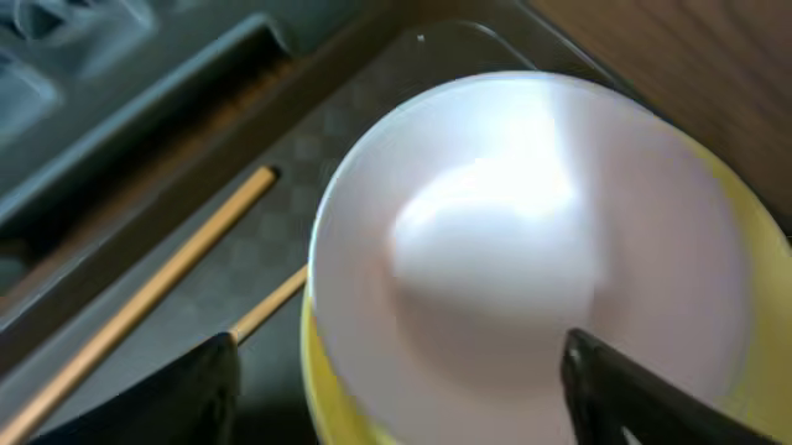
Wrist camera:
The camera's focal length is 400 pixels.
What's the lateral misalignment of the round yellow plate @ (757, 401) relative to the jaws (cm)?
Should be 13.3 cm right.
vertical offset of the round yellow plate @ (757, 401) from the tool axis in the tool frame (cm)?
Go 4.9 cm down.
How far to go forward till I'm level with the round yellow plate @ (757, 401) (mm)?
34 mm from the fingertips.
